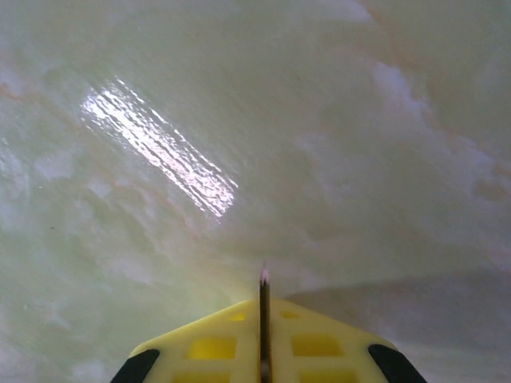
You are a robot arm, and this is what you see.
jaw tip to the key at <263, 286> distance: 1.0 cm
